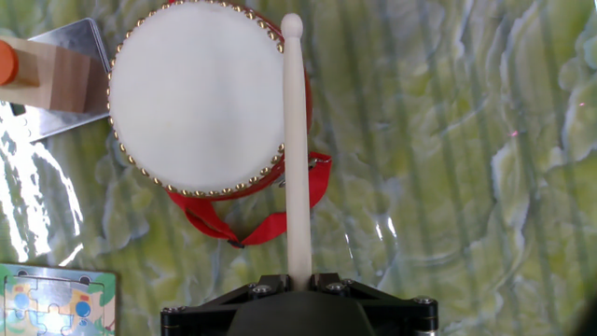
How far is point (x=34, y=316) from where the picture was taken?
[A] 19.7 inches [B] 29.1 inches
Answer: A
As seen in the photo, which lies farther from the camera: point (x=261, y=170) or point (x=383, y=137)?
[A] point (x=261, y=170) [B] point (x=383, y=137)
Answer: B
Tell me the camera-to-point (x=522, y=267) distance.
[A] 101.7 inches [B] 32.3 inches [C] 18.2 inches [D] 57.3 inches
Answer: C
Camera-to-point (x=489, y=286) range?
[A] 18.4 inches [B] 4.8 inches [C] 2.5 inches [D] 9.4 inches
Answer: A
